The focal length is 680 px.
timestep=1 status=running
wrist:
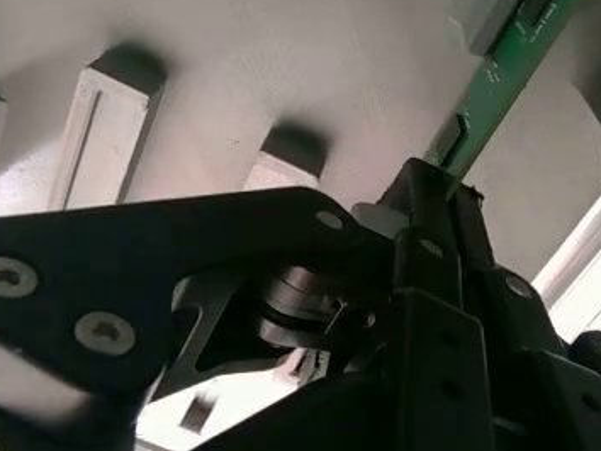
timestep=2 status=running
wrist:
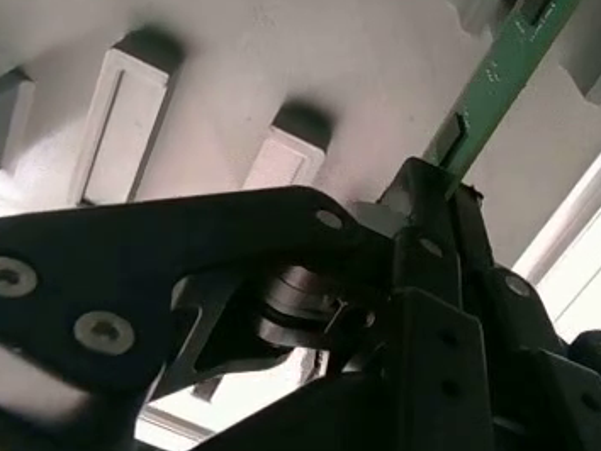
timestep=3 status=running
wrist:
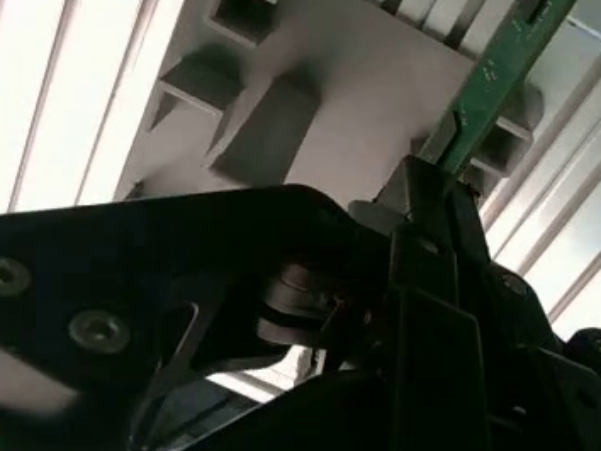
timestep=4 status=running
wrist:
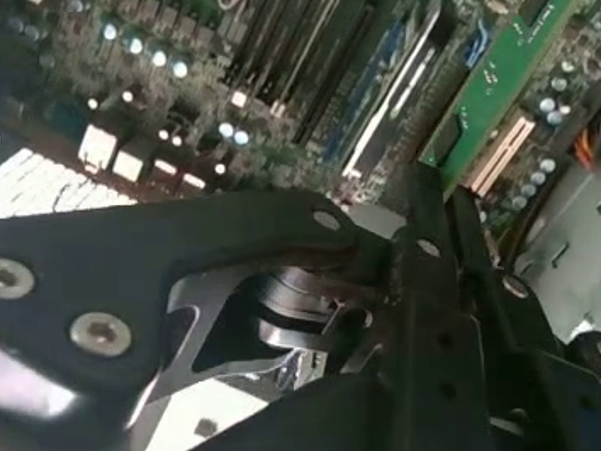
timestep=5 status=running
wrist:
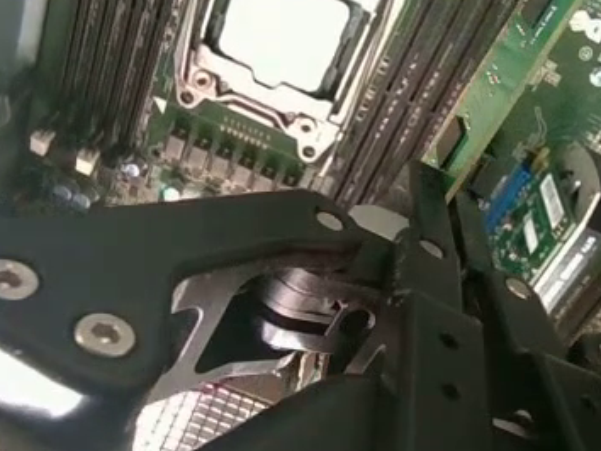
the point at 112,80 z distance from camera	30 cm.
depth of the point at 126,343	8 cm.
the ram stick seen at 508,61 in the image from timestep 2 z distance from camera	15 cm.
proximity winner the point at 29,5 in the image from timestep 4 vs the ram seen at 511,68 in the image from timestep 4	The ram seen at 511,68 in the image from timestep 4.
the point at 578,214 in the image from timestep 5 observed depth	22 cm.
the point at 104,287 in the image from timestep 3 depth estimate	8 cm.
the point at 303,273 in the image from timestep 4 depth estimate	11 cm.
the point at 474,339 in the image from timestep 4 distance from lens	10 cm.
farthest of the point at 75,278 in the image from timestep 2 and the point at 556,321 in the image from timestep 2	The point at 556,321 in the image from timestep 2.
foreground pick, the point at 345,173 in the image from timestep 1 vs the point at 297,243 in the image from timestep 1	The point at 297,243 in the image from timestep 1.
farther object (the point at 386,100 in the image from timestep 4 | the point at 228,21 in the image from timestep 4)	The point at 228,21 in the image from timestep 4.
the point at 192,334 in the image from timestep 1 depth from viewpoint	10 cm.
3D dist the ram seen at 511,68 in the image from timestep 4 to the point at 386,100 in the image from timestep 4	14 cm.
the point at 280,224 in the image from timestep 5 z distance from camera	11 cm.
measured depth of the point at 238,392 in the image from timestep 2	27 cm.
